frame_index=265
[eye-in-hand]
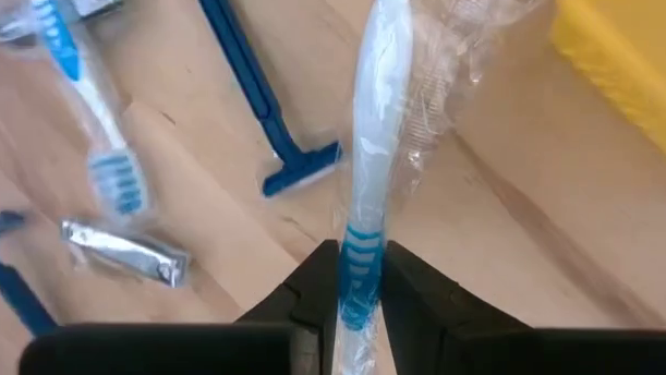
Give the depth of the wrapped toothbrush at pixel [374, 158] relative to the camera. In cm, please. 9.2 centimetres
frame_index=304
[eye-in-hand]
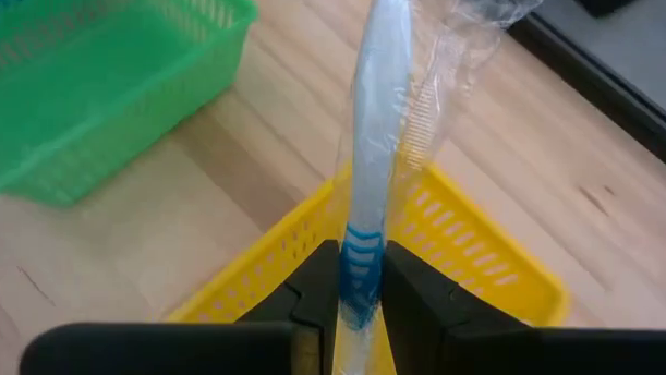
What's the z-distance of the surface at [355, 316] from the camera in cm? 9.9 centimetres
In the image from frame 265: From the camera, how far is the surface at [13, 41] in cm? 17.9 centimetres
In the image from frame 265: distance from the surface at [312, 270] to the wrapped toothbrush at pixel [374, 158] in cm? 3.3 centimetres
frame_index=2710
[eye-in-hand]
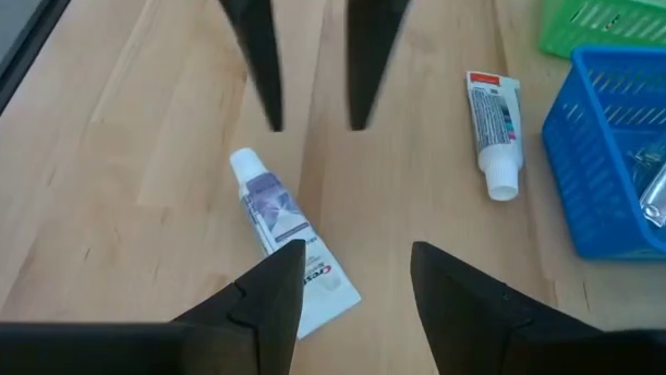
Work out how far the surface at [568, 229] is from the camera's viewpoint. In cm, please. 20.2 centimetres
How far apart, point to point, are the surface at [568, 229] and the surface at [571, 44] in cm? 13.6 centimetres
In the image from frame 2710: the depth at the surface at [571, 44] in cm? 24.7 centimetres
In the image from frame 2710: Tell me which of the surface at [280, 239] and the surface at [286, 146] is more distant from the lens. the surface at [286, 146]
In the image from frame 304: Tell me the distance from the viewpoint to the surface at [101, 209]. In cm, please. 18.7 centimetres
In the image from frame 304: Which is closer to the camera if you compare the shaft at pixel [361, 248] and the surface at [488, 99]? the shaft at pixel [361, 248]
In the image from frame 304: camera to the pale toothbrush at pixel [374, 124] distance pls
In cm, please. 8.6 centimetres
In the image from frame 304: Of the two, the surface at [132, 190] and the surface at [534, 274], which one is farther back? the surface at [132, 190]
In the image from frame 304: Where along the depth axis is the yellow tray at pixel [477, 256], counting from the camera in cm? 17.4 centimetres
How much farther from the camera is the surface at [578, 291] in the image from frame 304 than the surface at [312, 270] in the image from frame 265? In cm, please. 14.0 centimetres
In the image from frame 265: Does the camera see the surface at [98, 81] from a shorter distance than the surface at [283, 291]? no
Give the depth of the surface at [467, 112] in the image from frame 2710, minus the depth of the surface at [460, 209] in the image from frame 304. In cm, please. 6.8 centimetres
